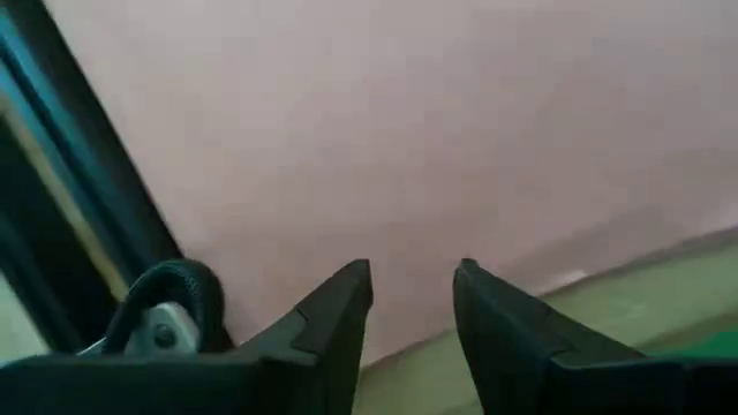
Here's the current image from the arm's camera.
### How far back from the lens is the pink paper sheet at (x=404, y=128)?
approximately 11.8 centimetres

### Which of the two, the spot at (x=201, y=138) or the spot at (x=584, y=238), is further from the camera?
the spot at (x=201, y=138)

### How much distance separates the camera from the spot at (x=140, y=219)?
approximately 14.8 centimetres

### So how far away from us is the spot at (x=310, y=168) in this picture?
approximately 13.0 centimetres

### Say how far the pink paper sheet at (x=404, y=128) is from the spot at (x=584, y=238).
approximately 6.3 centimetres

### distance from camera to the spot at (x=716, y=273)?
approximately 10.3 centimetres

